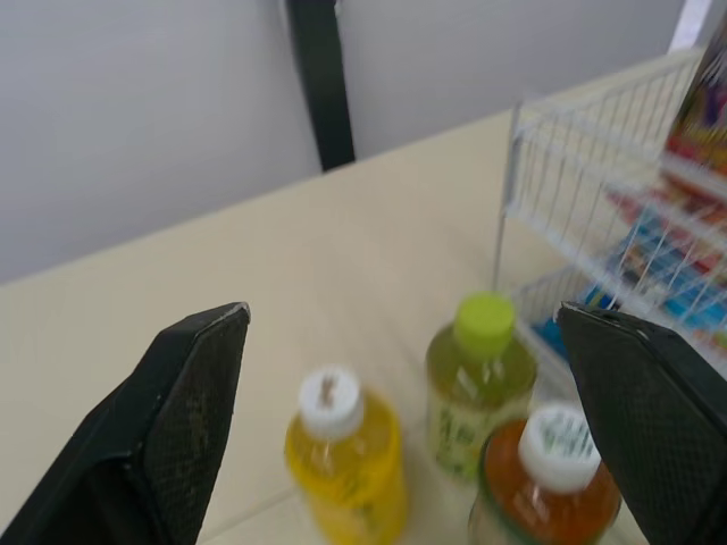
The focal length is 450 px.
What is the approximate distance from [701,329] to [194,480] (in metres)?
0.288

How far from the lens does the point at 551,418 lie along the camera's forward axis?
0.599 feet

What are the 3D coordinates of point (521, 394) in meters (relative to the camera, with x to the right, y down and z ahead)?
(0.083, 0.065, 0.237)

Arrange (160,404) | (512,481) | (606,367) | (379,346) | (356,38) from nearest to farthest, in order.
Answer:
(160,404)
(606,367)
(512,481)
(379,346)
(356,38)

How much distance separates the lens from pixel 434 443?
0.298 metres

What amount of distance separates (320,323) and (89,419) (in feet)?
1.237

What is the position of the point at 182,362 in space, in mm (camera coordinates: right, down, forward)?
(-28, 14, 68)

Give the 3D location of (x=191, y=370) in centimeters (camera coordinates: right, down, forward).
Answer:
(-2.7, 1.5, 6.9)

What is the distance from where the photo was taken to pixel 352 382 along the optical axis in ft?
0.688

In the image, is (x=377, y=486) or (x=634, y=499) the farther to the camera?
(x=377, y=486)

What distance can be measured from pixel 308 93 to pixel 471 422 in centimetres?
59.0

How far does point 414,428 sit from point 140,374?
0.305m

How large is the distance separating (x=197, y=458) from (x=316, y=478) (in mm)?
165

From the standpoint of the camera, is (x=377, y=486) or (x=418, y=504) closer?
(x=377, y=486)

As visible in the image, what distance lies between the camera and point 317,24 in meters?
0.624

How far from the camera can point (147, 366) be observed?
6.8 cm

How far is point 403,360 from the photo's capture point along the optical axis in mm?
392

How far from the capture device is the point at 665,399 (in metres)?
0.066

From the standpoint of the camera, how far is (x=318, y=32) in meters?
0.631

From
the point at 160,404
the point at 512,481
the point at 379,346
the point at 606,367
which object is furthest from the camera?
the point at 379,346

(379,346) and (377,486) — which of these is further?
(379,346)

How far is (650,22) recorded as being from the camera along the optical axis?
0.839m
